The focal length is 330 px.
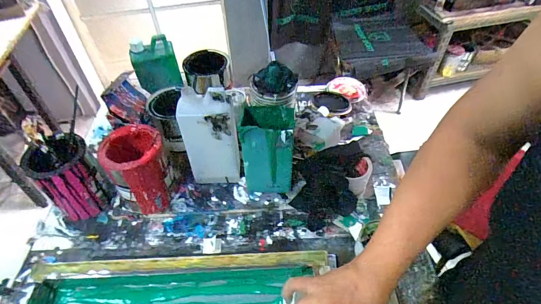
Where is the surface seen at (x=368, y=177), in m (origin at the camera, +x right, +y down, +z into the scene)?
(0.214, 0.057, 0.714)

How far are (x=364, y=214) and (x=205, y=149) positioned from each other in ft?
1.128

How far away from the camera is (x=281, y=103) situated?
0.725 meters

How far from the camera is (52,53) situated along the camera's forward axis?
1.781m

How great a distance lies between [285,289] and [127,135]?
395 millimetres

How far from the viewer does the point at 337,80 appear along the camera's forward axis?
36.99 inches

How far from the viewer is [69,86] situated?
192.5 cm

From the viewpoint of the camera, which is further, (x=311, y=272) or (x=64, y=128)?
(x=64, y=128)

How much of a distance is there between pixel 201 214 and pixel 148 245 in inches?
4.44

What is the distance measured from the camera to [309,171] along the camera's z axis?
2.325ft

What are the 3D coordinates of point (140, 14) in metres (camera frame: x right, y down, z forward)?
(-0.787, -0.831, 1.971)

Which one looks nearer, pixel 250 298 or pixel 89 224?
pixel 250 298

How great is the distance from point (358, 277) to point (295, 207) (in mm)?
266

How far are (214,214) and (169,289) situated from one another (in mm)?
161

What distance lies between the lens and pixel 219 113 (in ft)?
1.836

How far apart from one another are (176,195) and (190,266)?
17.2cm

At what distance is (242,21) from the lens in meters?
1.389

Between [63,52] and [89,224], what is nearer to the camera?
[89,224]

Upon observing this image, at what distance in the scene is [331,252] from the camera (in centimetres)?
61.0

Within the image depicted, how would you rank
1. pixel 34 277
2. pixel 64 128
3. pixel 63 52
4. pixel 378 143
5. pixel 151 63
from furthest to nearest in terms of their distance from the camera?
1. pixel 63 52
2. pixel 378 143
3. pixel 151 63
4. pixel 64 128
5. pixel 34 277

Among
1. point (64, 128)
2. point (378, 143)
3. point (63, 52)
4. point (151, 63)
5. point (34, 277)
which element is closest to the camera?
point (34, 277)

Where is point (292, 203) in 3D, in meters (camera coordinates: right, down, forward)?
(0.045, 0.105, 0.669)

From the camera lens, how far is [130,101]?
66.2 cm
